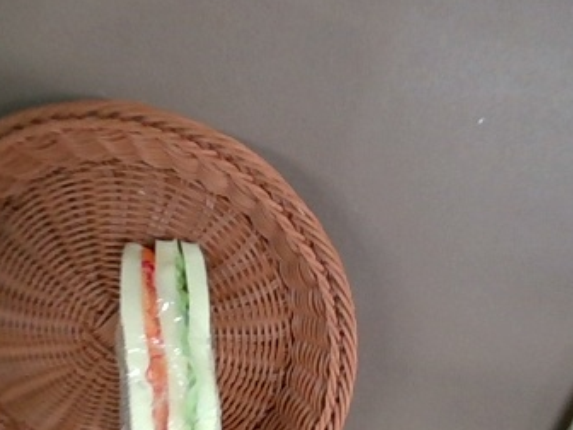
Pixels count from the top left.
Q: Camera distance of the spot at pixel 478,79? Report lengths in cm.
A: Approximately 40.5 cm.
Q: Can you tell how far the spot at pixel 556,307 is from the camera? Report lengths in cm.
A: Approximately 43.4 cm.
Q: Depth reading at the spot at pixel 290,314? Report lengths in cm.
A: Approximately 42.3 cm.
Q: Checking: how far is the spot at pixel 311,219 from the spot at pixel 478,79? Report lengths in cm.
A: Approximately 13.5 cm.
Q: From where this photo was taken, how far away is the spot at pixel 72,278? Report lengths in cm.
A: Approximately 41.5 cm.
